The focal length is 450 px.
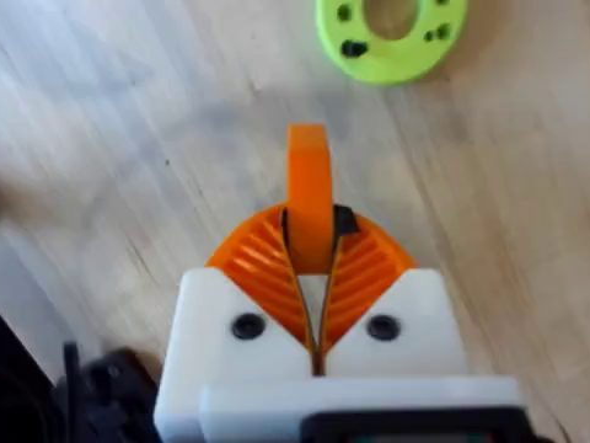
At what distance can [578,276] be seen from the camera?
13.72 inches

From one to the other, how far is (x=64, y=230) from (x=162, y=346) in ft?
0.364

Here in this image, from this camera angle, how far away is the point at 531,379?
1.219ft

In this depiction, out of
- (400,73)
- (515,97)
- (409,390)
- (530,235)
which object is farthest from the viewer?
(530,235)

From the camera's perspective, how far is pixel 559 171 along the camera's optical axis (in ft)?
1.060

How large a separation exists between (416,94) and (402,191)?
2.67 inches

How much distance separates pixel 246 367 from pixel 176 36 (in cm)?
23.5

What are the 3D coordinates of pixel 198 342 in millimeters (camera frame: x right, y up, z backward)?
(-27, -34, -128)

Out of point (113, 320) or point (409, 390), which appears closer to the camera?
point (409, 390)

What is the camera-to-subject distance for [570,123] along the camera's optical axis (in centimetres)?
31.3

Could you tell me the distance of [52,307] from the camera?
0.336m

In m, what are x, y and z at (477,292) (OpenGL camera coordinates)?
(0.142, -0.055, -0.348)

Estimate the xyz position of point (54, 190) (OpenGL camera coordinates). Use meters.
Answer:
(-0.164, 0.022, -0.312)

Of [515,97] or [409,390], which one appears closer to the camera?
[409,390]

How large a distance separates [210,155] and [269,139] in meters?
0.042

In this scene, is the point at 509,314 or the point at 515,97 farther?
the point at 509,314

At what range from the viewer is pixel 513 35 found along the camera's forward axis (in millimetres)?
292

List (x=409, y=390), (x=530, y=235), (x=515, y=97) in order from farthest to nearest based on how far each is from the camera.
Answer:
(x=530, y=235) → (x=515, y=97) → (x=409, y=390)

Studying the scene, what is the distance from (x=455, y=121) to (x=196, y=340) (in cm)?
25.0

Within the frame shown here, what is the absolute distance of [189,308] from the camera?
5.45 inches

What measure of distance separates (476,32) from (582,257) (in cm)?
19.2

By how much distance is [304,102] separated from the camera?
30.0 cm

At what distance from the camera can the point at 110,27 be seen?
28.1 centimetres
